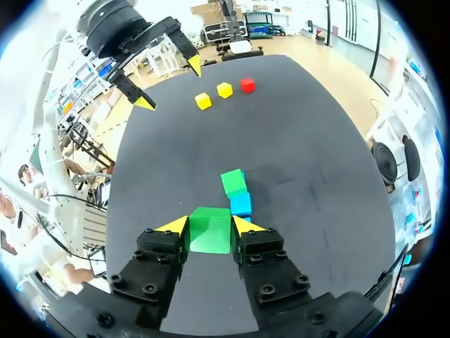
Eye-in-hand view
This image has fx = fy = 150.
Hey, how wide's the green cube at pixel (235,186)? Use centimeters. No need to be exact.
approx. 3 centimeters

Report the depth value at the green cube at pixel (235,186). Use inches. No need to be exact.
approx. 8 inches

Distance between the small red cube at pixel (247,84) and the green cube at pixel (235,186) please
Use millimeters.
approx. 296 millimeters

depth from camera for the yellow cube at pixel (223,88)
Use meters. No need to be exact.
approx. 0.36 meters

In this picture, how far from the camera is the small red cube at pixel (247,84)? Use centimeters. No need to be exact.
approx. 35 centimeters

